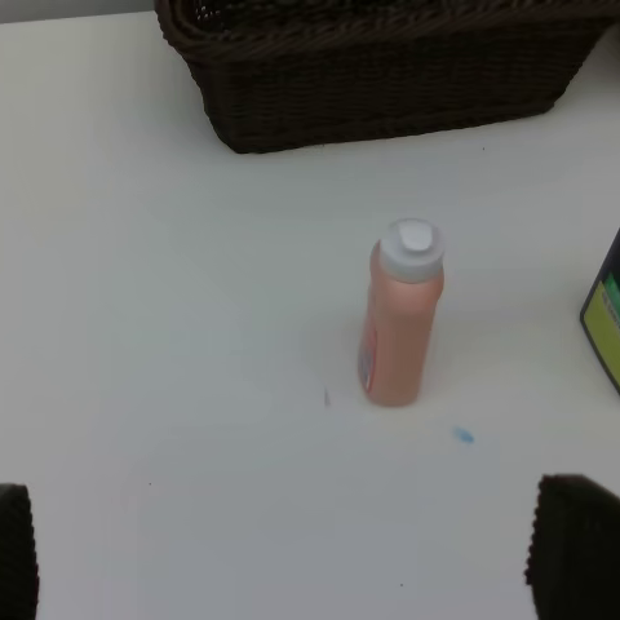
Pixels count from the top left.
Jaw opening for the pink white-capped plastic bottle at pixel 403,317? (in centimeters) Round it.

3 centimeters

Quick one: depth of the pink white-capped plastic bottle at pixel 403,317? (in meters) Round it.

0.36 meters

